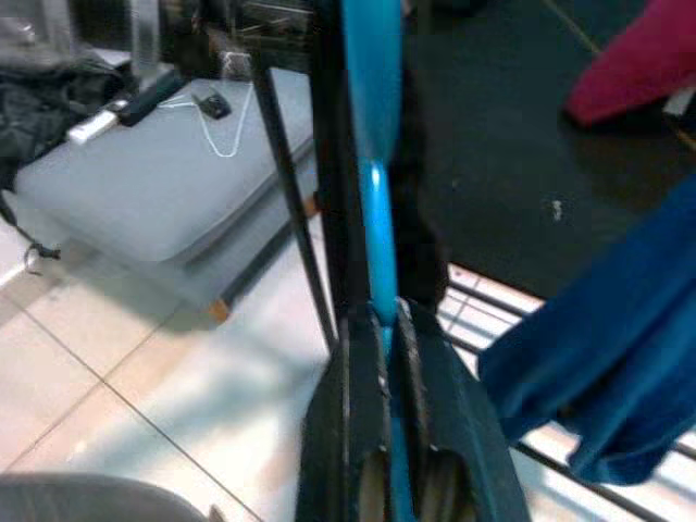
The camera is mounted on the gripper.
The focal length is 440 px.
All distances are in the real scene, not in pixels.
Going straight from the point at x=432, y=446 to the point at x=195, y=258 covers 0.741 metres.
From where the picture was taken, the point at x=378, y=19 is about 0.075 metres away.
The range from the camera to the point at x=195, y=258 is 0.753 metres.
